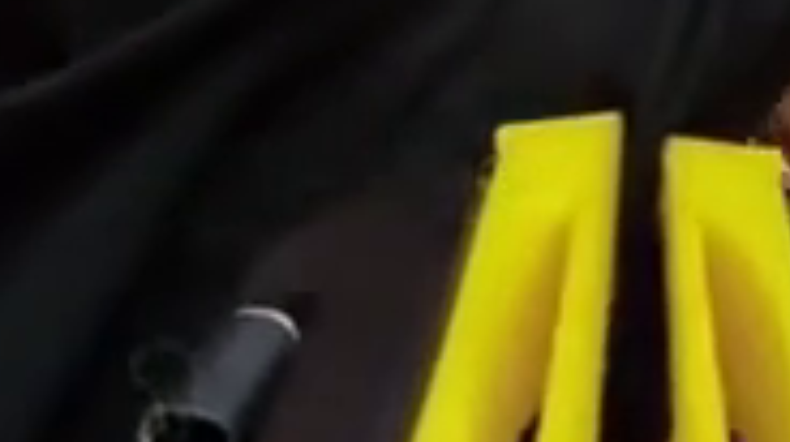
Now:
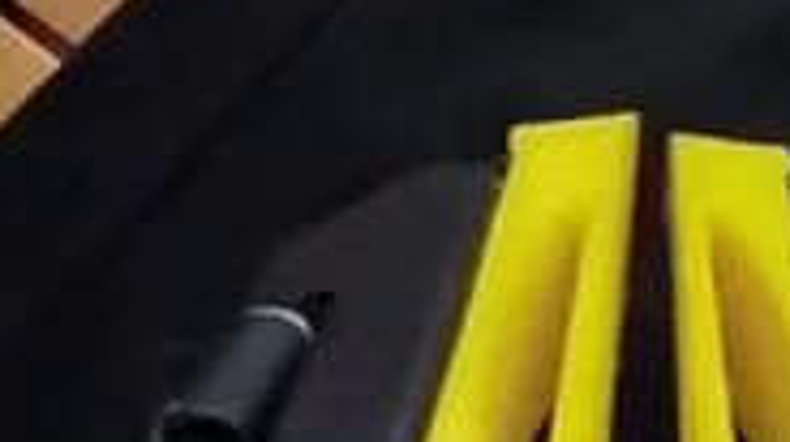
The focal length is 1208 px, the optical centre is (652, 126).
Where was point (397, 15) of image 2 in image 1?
out of view
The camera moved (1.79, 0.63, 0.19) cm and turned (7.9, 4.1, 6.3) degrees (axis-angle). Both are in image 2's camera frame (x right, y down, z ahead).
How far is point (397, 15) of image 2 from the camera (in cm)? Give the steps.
Same point in image 1: out of view, so can't triangulate
Estimated depth ≈ 19.8 cm
